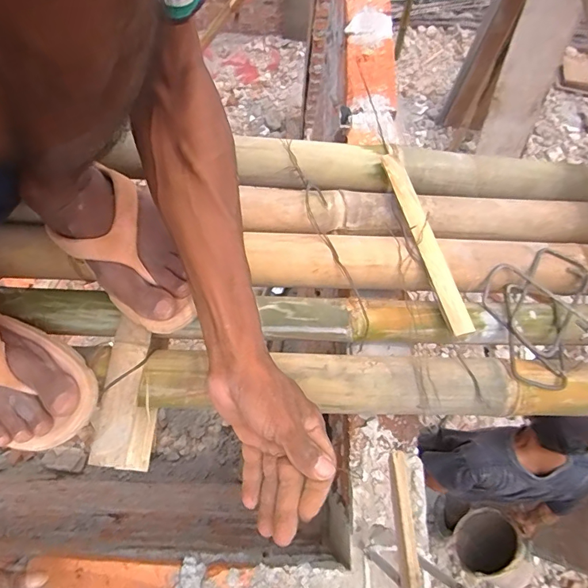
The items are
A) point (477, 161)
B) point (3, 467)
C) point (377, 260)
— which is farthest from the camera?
point (3, 467)

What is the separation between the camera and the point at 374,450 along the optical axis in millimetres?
463

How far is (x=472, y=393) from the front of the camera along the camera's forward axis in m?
0.426

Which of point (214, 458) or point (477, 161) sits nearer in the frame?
point (477, 161)

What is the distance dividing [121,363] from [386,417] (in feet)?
0.970

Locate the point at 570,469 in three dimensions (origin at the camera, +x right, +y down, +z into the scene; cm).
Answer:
(75.6, 47.9, 113.9)

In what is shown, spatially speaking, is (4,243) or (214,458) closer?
(4,243)

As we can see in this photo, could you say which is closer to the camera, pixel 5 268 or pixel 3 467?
pixel 5 268

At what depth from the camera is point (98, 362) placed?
16.95 inches

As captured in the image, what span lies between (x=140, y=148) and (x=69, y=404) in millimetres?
242

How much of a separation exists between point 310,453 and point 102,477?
211.1 cm

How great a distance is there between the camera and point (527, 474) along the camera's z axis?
1147mm

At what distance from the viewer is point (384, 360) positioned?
44.4 cm

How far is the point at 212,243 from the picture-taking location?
34.6cm

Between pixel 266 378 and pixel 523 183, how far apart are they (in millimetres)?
440

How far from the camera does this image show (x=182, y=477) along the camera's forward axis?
7.046 feet

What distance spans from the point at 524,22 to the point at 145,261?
264.7 centimetres

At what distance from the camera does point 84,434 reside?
7.001ft

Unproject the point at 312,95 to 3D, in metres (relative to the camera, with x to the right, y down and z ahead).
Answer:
(0.108, -1.143, 2.404)

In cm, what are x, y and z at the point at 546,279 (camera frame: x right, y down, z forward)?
(29.7, -1.7, 49.0)

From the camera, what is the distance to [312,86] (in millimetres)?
2324

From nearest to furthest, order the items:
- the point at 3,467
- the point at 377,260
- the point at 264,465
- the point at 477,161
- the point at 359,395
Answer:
1. the point at 264,465
2. the point at 359,395
3. the point at 377,260
4. the point at 477,161
5. the point at 3,467

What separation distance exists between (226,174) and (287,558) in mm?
442
